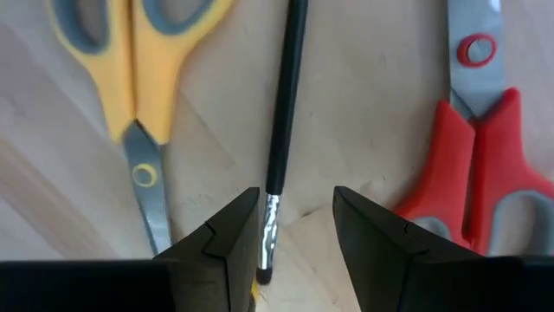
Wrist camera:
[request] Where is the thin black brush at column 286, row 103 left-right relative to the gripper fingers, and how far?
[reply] 6 mm to the left
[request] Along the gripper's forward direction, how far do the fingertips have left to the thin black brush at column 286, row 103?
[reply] about 14 mm
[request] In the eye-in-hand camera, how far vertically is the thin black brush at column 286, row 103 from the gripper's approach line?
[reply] 36 mm up
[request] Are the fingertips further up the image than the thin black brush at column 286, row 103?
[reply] no
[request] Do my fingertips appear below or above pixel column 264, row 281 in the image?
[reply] above
